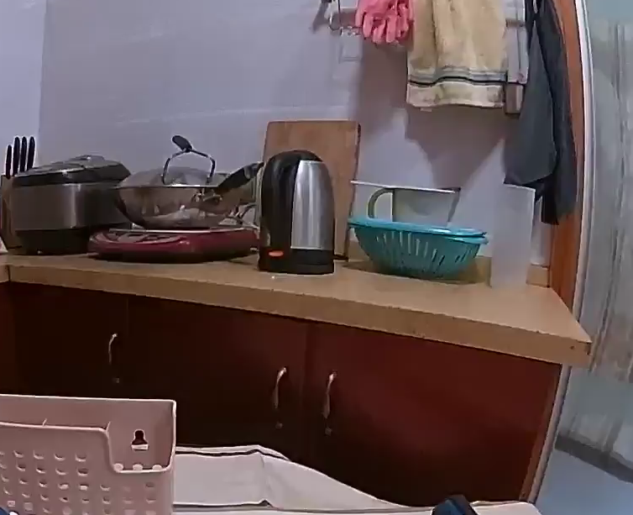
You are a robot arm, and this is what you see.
Relative to the camera, pixel (141, 253) sits at a depth of 99.9 centimetres.
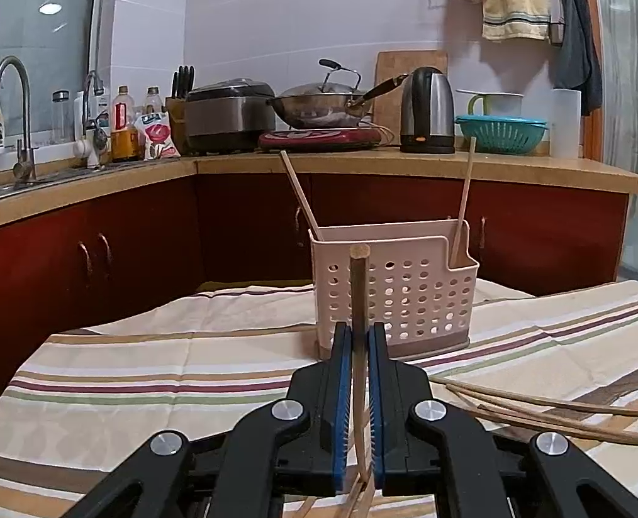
Relative to the camera, pixel (131, 288) sits at a depth of 83.9 centimetres.
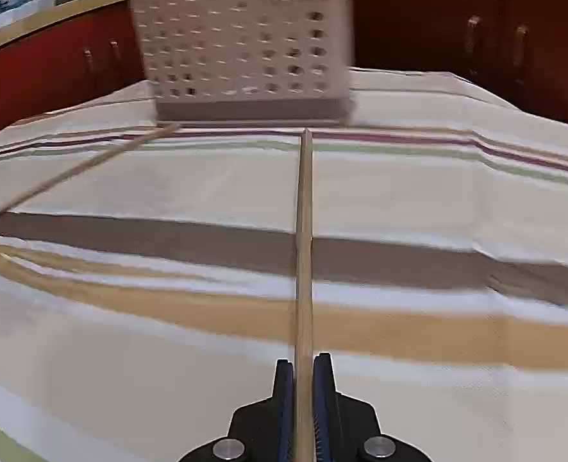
Relative to the camera, pixel (306, 72) sits at a depth of 28.2 centimetres.
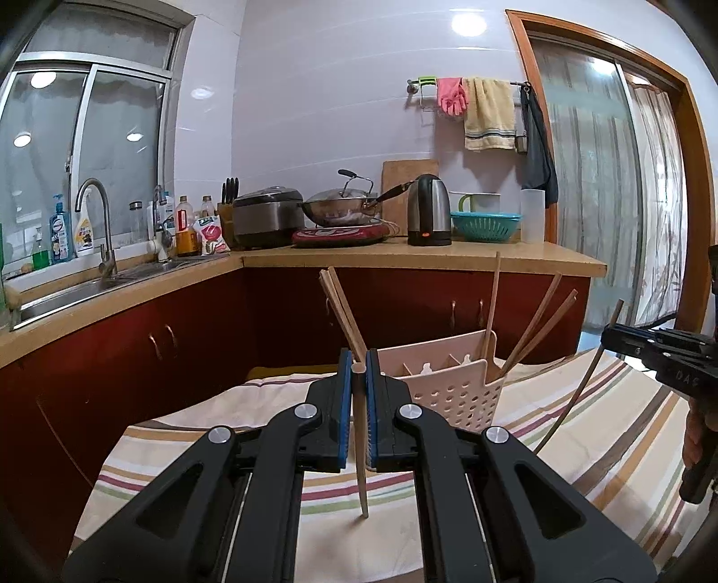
Relative to the camera, pixel (188, 359) sits at a depth of 64.9 centimetres.
